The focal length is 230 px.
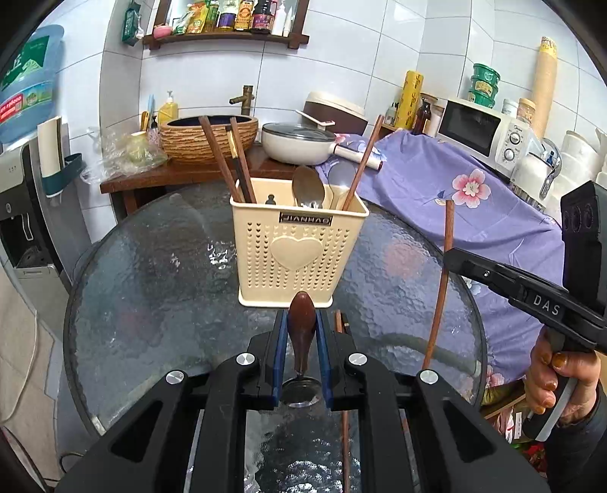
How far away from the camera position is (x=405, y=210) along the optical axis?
2.384ft

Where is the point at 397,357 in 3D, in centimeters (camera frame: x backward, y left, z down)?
(-27.8, -12.9, 14.0)

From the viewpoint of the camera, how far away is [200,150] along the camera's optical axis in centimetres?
65.1

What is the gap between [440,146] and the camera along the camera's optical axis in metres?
0.804

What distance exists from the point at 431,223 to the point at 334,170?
0.579 meters

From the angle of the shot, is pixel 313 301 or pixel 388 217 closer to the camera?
pixel 313 301

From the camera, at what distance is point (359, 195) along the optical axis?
0.803 metres

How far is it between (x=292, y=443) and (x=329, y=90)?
1.325 metres

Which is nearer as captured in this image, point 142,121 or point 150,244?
point 150,244

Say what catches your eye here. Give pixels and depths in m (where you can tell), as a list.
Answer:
- purple floral cloth [436, 178]: 0.796 m
- round glass table [151, 273]

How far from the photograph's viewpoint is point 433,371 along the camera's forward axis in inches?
2.58

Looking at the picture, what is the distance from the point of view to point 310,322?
11.6cm

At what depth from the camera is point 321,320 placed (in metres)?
0.110

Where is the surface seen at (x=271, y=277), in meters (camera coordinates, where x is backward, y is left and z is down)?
(-0.285, 0.039, 0.028)

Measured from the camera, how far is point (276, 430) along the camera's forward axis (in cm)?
18.9

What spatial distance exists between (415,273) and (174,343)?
0.434 metres

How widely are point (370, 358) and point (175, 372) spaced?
71 mm

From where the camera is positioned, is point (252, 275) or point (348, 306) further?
point (348, 306)
